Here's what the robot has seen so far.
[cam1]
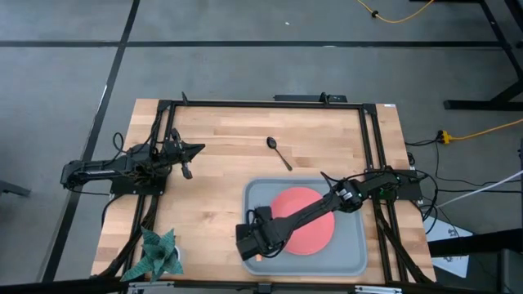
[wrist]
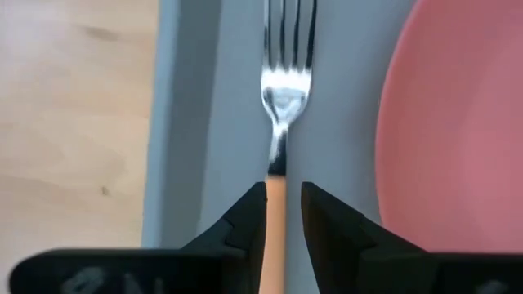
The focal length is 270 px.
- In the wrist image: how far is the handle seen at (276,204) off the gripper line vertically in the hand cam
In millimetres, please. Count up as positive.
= -14
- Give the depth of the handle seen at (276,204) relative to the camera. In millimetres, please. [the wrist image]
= 126
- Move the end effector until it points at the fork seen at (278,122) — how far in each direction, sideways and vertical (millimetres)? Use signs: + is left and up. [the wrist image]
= 2, 21
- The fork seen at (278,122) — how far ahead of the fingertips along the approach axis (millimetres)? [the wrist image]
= 28
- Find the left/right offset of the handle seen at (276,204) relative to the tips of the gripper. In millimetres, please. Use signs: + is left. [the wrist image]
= 3
